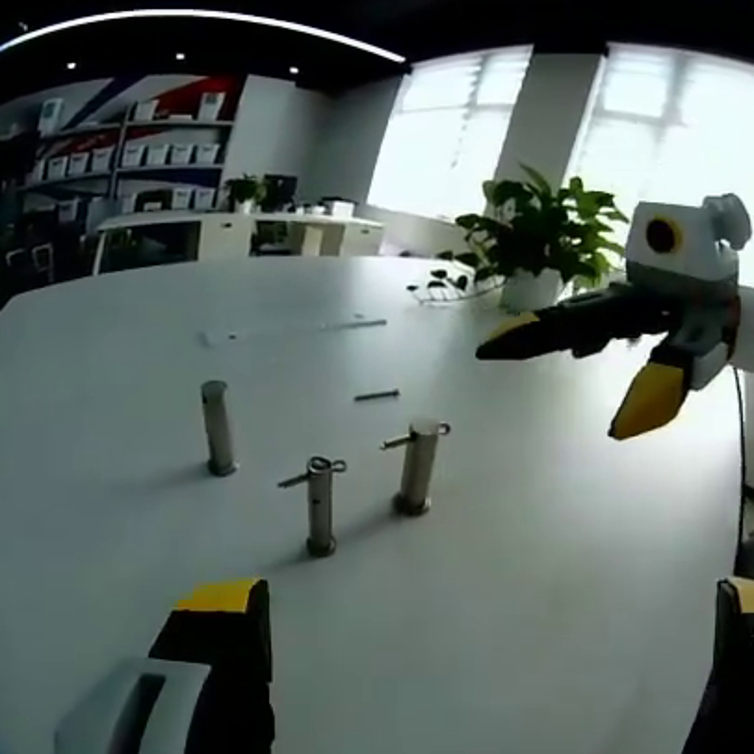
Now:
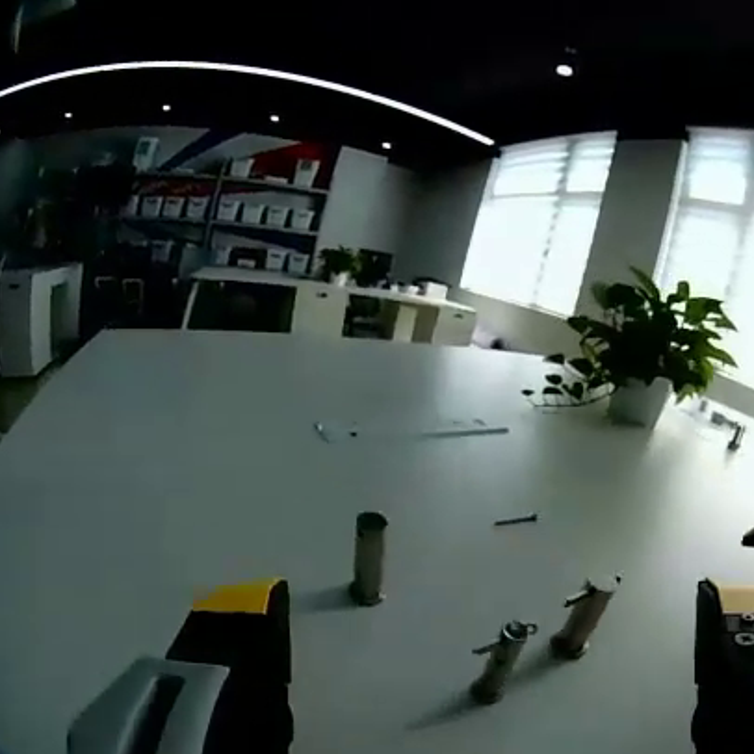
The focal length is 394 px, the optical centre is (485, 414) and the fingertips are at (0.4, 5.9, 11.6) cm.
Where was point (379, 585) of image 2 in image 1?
[231, 454]
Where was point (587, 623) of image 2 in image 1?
[421, 474]
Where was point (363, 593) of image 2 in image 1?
[217, 464]
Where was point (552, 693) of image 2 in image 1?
[388, 546]
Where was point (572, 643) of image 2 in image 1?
[413, 499]
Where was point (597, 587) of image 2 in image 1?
[419, 432]
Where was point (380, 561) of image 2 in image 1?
[227, 427]
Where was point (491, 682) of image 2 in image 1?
[319, 532]
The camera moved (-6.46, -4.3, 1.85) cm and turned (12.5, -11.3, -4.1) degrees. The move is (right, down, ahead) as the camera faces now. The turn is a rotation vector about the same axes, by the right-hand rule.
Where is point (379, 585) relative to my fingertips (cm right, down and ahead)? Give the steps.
In image 1: (231, 454)
Lens distortion: too large to triangulate
Depth by eye ≈ 23.6 cm
Right of the camera ≈ -7.0 cm
Down from the camera ≈ 11.3 cm
Offset = (right, down, depth) - fingertips = (-7.0, 11.3, 23.6) - (0.4, 5.9, 11.6) = (-7.4, 5.4, 12.0) cm
Between the fingers? no
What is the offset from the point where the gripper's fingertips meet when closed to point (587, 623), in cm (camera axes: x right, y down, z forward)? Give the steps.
In image 1: (421, 474)
Lens distortion: too large to triangulate
Depth by eye ≈ 22.0 cm
Right of the camera ≈ 6.5 cm
Down from the camera ≈ 13.3 cm
Offset = (right, down, depth) - fingertips = (6.5, 13.3, 22.0) - (0.4, 5.9, 11.6) = (6.1, 7.4, 10.4) cm
Between the fingers? no
